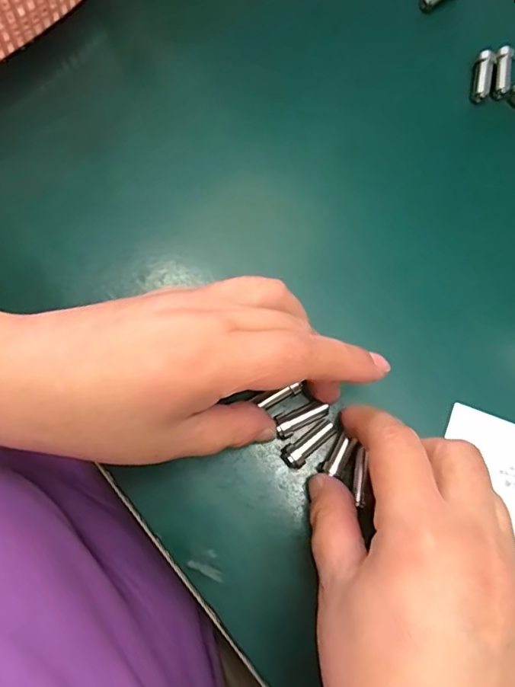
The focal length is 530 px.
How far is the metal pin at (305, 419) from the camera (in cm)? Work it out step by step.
Edge pixels: (276, 430), (329, 408)
Physical size: about 2.7 cm
Size in the image = sqrt((329 - 276)^2 + (430 - 408)^2) = 57 px
Distance from the camera = focal length * physical size / size in the image = 530 * 2.7 / 57 = 25.1 cm
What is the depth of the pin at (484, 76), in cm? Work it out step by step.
Edge pixels: (486, 49), (478, 103)
Physical size: about 3.0 cm
Size in the image = sqrt((486 - 478)^2 + (103 - 49)^2) = 55 px
Distance from the camera = focal length * physical size / size in the image = 530 * 3.0 / 55 = 28.9 cm
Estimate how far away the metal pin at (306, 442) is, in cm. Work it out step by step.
Edge pixels: (286, 465), (331, 420)
Physical size: about 2.9 cm
Size in the image = sqrt((331 - 286)^2 + (465 - 420)^2) = 64 px
Distance from the camera = focal length * physical size / size in the image = 530 * 2.9 / 64 = 24.0 cm
